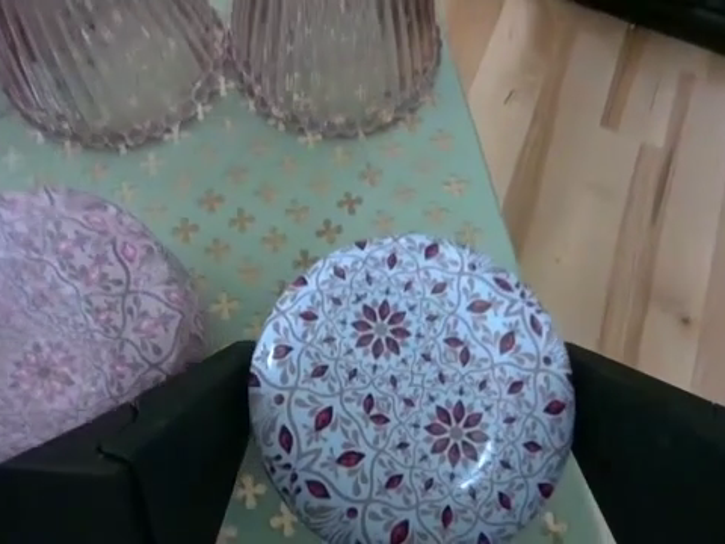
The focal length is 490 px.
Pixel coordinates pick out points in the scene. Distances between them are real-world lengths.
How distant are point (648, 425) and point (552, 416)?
0.052ft

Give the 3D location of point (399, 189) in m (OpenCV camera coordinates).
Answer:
(0.011, -0.026, 0.153)

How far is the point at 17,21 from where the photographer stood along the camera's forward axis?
0.13 m

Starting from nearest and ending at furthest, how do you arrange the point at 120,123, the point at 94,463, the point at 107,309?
the point at 94,463, the point at 107,309, the point at 120,123

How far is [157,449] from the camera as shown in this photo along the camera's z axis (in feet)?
0.21

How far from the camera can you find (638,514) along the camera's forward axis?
0.257 feet

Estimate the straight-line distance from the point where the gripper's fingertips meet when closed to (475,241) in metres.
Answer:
0.06

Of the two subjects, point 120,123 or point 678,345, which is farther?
point 678,345

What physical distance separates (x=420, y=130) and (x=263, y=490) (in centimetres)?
11.6

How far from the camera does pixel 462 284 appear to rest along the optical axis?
0.09 metres

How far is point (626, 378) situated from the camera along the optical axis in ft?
0.28

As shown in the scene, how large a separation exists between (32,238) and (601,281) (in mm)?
293

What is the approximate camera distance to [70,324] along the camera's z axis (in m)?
0.08

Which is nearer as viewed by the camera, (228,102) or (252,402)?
(252,402)

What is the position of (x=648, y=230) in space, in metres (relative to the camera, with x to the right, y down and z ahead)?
(0.181, -0.026, 0.307)

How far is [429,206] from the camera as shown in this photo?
15.1 cm

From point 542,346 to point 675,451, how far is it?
2.6cm

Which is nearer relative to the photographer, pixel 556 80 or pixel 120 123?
pixel 120 123

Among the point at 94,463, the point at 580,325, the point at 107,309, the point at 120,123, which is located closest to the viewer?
the point at 94,463

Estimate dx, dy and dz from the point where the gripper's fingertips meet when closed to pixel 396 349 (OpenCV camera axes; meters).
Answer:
(-0.004, -0.006, -0.022)

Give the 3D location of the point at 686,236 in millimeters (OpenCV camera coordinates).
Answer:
(205, -23, 308)

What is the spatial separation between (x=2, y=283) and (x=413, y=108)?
0.12 meters

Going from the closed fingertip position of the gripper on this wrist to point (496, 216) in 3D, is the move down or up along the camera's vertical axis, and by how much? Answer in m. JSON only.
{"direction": "up", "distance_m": 0.037}

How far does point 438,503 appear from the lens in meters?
0.08

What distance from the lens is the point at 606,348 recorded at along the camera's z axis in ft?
0.92

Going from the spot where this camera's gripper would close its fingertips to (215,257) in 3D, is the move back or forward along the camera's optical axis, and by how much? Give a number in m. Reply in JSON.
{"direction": "forward", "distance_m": 0.032}
